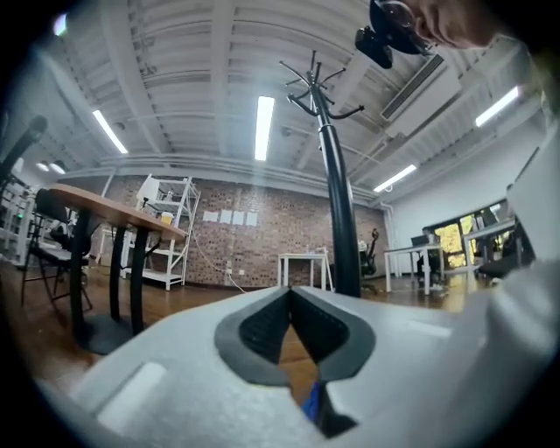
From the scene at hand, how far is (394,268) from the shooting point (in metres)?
3.06

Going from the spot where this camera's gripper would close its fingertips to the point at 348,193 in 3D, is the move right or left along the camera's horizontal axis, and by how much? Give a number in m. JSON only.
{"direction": "right", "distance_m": 0.130}

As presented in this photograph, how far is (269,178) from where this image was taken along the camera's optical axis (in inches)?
114.44

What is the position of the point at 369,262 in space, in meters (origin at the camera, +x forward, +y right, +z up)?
(1.915, 1.424, -0.690)

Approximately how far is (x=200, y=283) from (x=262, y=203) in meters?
1.96

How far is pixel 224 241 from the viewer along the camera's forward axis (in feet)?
7.60

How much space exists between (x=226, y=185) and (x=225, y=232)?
3.369 feet

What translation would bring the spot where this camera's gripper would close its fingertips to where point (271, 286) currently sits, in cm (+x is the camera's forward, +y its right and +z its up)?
(217.1, -23.4, -115.0)

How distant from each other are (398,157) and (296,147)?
2.38m

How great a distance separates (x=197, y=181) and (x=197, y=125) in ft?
3.80

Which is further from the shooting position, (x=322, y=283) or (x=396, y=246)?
(x=396, y=246)

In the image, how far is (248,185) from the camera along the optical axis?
280.3cm

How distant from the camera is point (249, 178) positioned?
2814mm

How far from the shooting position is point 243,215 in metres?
2.56

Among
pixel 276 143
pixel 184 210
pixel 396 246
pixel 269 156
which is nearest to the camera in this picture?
pixel 184 210

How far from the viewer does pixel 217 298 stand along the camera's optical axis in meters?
1.49

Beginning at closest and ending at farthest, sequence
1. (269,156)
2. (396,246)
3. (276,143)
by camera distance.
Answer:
(276,143) → (269,156) → (396,246)

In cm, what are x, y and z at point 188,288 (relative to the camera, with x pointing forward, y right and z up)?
(174.4, -156.1, -109.5)

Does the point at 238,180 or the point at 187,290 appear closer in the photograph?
the point at 187,290

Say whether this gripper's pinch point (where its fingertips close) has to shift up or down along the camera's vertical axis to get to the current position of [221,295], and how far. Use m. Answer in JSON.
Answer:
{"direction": "down", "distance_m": 1.040}

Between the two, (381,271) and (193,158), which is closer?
(193,158)

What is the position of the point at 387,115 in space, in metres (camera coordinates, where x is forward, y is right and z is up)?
(1.306, 1.507, 1.547)

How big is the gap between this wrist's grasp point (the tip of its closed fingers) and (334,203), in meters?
0.21

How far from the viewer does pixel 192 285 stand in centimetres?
191.0

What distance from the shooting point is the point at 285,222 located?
2.76 metres

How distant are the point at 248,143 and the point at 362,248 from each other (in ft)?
9.56

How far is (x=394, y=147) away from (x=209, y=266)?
4.10 metres
